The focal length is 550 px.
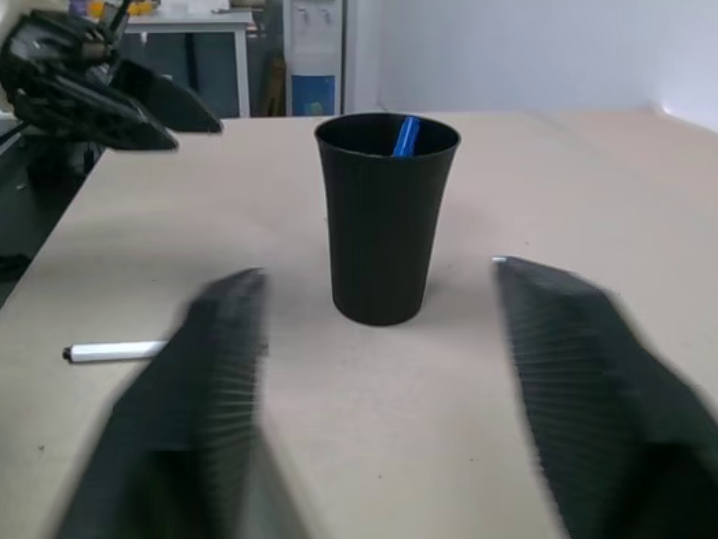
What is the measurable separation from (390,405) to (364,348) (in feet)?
0.142

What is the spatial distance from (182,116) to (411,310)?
0.611ft

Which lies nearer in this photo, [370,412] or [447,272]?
[370,412]

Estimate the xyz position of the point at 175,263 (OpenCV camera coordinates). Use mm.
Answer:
(-125, -4, 365)

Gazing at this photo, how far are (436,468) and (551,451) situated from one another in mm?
162

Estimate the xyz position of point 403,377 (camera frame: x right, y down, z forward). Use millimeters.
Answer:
(22, 54, 280)

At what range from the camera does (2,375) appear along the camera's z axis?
26.7cm

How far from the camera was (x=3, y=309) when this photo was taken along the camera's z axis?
31.2 cm

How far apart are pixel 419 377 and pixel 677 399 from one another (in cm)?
21.8

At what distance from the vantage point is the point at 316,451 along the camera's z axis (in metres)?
0.238

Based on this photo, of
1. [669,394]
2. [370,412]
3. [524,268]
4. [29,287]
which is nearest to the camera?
[669,394]

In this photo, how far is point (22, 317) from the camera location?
30.7cm

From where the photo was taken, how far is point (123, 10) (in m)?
0.315

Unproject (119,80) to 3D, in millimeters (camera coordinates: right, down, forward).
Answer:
(-143, -113, 313)

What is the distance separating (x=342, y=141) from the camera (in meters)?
0.328

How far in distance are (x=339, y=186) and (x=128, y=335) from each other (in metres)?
0.142

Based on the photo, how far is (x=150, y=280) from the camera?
0.346 meters

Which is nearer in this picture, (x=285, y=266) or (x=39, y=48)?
(x=39, y=48)

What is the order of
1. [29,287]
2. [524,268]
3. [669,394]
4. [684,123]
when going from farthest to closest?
[684,123], [29,287], [524,268], [669,394]

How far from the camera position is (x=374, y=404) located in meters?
0.263

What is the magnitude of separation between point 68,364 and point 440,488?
0.195m

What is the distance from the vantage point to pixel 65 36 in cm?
27.8

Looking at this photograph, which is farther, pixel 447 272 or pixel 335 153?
pixel 447 272
